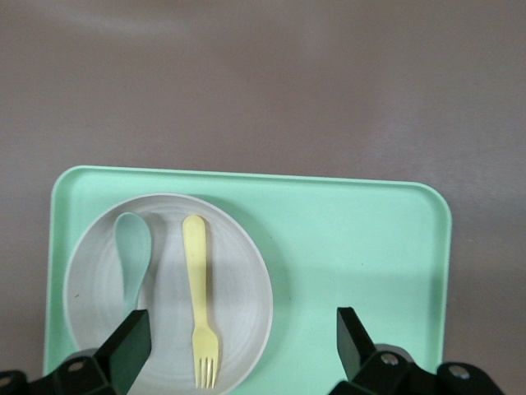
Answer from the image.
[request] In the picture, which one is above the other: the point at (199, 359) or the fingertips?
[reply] the fingertips
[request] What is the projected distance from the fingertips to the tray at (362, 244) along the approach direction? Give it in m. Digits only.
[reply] 0.128
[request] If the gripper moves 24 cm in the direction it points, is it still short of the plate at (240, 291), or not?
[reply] no
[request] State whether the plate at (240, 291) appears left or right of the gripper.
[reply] left
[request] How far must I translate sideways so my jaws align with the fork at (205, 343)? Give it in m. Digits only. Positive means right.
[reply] -0.044
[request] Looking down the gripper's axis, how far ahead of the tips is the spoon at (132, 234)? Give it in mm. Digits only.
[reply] 135
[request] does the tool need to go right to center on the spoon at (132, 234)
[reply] no
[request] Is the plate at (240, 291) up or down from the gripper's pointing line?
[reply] down
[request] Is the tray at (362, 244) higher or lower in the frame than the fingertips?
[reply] higher
